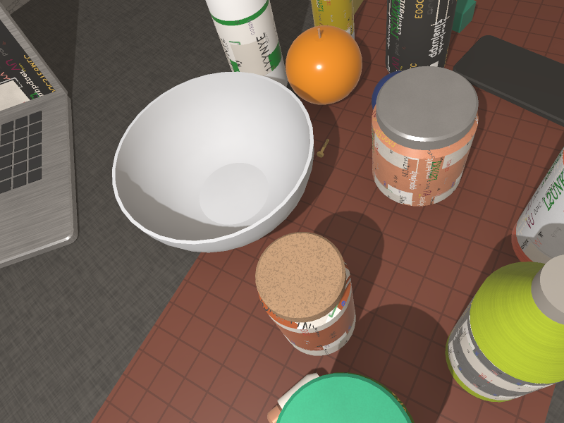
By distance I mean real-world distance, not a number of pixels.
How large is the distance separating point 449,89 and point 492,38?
0.20 m

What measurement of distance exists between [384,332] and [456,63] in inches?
12.10

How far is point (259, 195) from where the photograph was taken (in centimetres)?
45.3

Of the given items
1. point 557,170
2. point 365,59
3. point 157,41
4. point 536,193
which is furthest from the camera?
point 157,41

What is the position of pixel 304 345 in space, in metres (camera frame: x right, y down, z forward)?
(0.017, 0.101, 0.333)

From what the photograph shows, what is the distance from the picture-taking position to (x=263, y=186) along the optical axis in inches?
18.01

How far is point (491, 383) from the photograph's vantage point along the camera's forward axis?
0.28 m

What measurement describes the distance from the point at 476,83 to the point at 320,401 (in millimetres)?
386

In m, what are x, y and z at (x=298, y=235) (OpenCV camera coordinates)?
(0.011, 0.016, 0.296)

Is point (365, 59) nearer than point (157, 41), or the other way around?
point (365, 59)

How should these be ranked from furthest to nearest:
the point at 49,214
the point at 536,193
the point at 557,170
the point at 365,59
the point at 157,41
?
the point at 157,41 > the point at 365,59 > the point at 49,214 > the point at 536,193 > the point at 557,170

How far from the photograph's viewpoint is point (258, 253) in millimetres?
427

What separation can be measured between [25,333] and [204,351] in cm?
18.8

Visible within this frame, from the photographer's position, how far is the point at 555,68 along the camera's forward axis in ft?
1.50

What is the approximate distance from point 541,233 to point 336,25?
31.3 cm

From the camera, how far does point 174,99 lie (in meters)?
0.45

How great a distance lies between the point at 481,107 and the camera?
46.0 cm

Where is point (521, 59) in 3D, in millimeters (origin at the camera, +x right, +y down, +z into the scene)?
(255, -162, 470)

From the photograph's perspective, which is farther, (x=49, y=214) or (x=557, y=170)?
(x=49, y=214)

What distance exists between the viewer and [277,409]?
34.2cm

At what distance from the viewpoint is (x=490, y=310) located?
0.24 m

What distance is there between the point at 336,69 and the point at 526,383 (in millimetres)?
317

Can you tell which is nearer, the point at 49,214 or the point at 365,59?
the point at 49,214
